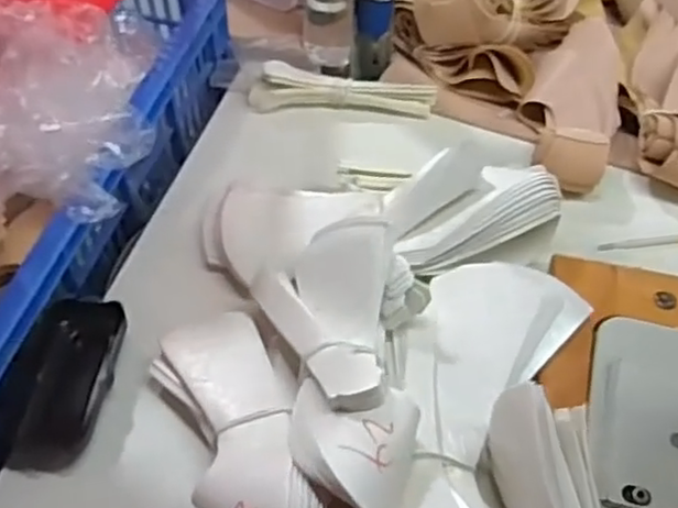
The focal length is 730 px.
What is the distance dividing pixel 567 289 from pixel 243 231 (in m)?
0.236

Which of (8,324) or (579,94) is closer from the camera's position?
(8,324)

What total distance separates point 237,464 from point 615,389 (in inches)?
9.89

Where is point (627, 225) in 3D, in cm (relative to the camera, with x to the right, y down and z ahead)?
(24.4, -2.3, 59.8)

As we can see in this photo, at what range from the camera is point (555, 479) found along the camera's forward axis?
1.239 feet

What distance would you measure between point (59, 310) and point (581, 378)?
355 mm

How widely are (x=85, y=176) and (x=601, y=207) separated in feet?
1.328

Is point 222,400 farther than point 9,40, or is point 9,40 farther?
point 9,40

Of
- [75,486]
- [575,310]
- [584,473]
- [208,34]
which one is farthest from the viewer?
[208,34]

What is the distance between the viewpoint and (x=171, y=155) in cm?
68.5

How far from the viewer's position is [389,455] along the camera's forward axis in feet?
1.257

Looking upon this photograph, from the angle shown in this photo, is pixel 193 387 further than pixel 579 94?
No

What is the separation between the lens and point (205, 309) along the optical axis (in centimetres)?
50.9

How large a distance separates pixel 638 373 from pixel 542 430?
0.132 metres

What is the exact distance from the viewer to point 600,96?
2.116 ft

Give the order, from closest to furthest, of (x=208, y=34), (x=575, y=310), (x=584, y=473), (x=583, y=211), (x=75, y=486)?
(x=584, y=473) → (x=75, y=486) → (x=575, y=310) → (x=583, y=211) → (x=208, y=34)

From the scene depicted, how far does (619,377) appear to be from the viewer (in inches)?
18.72

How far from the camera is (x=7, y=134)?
501mm

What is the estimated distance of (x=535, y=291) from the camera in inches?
19.59

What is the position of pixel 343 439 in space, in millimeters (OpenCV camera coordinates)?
(4, 100, 384)

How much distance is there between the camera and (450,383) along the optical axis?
1.512 feet

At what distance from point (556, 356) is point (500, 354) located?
48mm

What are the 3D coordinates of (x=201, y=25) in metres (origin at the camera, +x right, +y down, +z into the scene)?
(-0.117, -0.199, 0.673)
